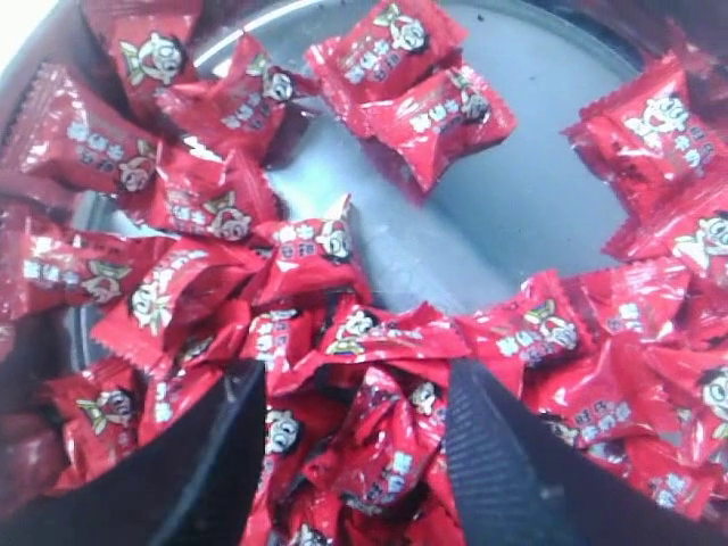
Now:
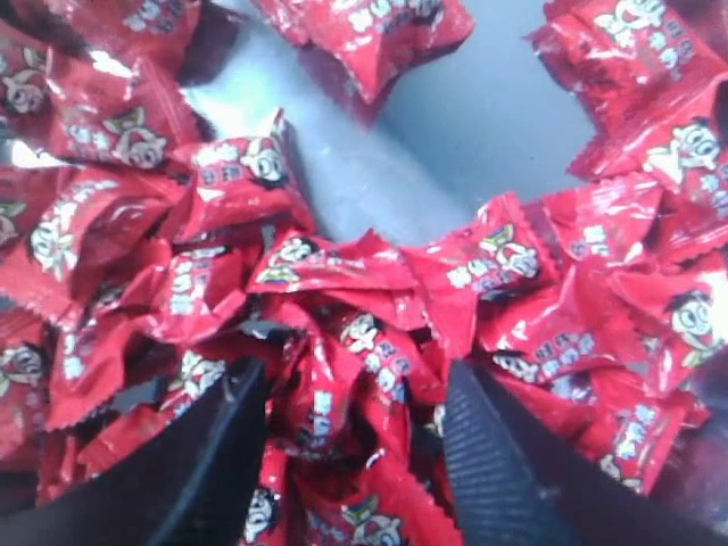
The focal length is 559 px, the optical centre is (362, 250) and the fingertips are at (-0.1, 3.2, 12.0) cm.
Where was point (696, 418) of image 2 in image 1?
[725, 489]
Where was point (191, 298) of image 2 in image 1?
[273, 356]
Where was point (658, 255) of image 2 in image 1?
[688, 332]
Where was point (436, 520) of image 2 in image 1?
out of view
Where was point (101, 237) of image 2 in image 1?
[190, 298]
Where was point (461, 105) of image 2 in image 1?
[505, 191]
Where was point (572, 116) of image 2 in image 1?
[606, 202]
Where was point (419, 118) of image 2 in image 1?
[467, 202]
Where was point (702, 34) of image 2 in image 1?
[723, 136]
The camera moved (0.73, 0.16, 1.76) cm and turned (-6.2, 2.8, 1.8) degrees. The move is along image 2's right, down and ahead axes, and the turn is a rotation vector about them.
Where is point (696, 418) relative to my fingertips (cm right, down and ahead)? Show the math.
In image 1: (725, 489)
Lens distortion: small, but the parallax is too slight for a reliable depth
Depth: about 13.3 cm
Right of the camera: about 7.8 cm
Down from the camera: about 3.9 cm
Offset = (right, down, depth) - fingertips = (7.8, 3.9, 13.3) - (-0.1, 3.2, 12.0) = (7.9, 0.7, 1.3) cm
Between the fingers? no
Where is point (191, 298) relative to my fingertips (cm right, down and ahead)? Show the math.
In image 1: (273, 356)
Lens distortion: small
Without the rotation = (273, 356) rotated by (6.2, -2.8, -1.8) degrees = (249, 298)
Disparity in x = 249 - 191 = 58 px
Pixels from centre = 249 - 362 = -113 px
Depth = (focal length * move right - pixels from centre * move ahead) / disparity = (559 * 0.73 - (-113) * 1.76) / 58 = (408.07 - (-198.88)) / 58 = 606.95 / 58 = 10.5 cm
Right of the camera = (x - centre x) * depth / focal length = (191 - 362) * 10.5 / 559 = -3.2 cm
Down from the camera = (y - centre y) * depth / focal length = (298 - 250) * 10.5 / 559 = 0.9 cm
Offset = (right, down, depth) - fingertips = (-3.2, 0.9, 10.5) - (-0.1, 3.2, 12.0) = (-3.1, -2.3, -1.5) cm
Between the fingers? no
